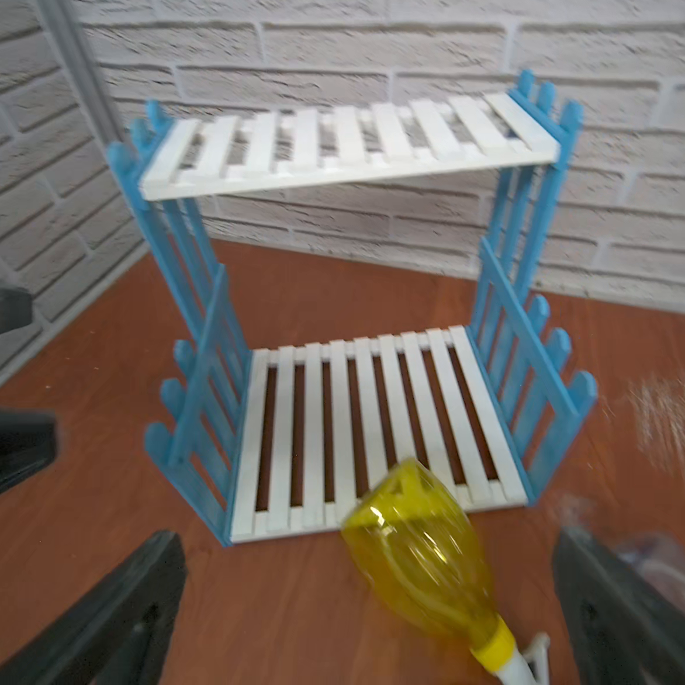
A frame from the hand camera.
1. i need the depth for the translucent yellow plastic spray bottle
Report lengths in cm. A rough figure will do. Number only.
28
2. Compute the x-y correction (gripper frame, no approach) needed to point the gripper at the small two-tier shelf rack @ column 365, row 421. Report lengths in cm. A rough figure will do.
1 to the left and 20 down
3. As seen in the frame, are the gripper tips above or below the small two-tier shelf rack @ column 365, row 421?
below
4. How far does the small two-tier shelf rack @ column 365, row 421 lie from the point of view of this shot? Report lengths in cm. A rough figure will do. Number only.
44
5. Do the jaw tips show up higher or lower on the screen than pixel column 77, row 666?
higher
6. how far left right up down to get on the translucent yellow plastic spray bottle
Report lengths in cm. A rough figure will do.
3 to the right and 17 down
